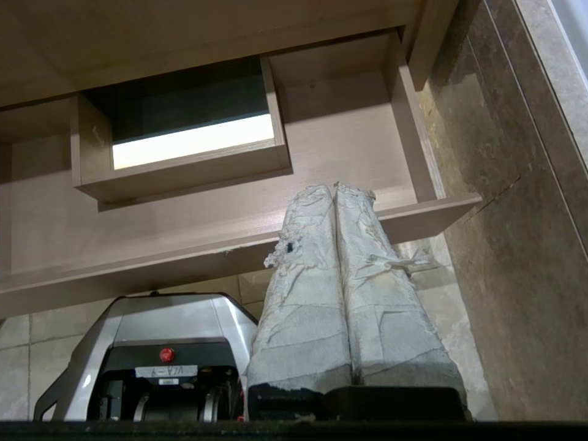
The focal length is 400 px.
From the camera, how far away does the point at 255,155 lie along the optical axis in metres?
0.743

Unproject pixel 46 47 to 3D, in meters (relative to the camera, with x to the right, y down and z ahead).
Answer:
(-0.382, -0.267, 0.604)

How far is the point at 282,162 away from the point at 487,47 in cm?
41.2

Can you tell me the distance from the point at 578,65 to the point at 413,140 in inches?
11.24

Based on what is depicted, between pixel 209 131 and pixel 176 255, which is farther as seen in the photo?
pixel 209 131

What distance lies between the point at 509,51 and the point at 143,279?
26.96 inches

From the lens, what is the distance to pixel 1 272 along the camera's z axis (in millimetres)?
820

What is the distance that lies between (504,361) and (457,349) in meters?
0.147

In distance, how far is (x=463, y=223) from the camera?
2.855 feet

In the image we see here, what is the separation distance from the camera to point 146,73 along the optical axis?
71.4 centimetres

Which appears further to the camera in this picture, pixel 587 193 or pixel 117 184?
pixel 117 184

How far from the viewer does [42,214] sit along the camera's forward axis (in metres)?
0.847

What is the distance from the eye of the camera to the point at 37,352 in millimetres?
1014

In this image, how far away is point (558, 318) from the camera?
1.927ft

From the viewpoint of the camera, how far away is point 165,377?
756mm

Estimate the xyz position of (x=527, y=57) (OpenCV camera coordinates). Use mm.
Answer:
(324, -226, 536)

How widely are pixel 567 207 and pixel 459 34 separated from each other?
38.9cm

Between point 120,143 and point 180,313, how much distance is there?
0.427 m

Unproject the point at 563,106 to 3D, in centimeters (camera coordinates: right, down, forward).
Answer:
(34.4, -14.6, 49.3)

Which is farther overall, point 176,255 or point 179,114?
point 179,114

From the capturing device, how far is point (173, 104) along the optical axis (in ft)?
3.068
